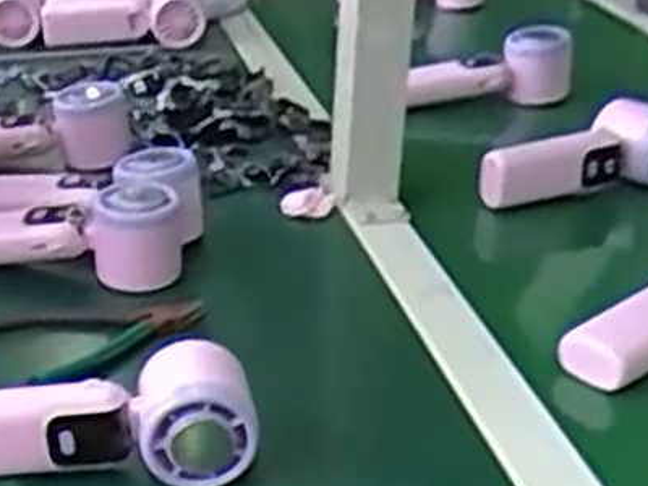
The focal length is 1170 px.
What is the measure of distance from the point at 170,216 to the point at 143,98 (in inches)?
12.29

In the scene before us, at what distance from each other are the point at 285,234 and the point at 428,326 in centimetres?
16.1

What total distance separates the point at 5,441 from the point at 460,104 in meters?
0.615

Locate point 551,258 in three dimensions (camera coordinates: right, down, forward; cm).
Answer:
(17.2, 1.3, 92.1)

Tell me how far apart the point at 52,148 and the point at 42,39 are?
0.316 m

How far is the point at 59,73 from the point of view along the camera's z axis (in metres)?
1.138

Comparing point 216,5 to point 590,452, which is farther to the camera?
point 216,5

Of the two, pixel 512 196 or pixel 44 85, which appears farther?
pixel 44 85

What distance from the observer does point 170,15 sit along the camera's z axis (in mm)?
1179

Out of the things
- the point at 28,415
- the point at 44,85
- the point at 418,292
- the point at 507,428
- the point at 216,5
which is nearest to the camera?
the point at 28,415

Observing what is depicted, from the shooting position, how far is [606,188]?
0.906 meters

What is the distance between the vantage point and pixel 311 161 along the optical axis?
92.1cm

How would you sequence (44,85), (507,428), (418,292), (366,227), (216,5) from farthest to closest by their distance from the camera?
1. (216,5)
2. (44,85)
3. (366,227)
4. (418,292)
5. (507,428)

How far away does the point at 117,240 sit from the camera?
735 millimetres

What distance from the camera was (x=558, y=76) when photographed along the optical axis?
3.596ft

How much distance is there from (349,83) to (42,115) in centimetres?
25.0

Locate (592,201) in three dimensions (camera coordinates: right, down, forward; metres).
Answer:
(0.198, -0.029, 0.909)

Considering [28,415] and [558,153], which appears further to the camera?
[558,153]

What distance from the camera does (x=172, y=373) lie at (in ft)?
1.843

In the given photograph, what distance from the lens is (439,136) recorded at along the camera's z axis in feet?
3.454

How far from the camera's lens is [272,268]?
785 mm

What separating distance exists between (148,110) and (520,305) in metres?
0.352

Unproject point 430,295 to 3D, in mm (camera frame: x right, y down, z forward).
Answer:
(64, 33, 727)
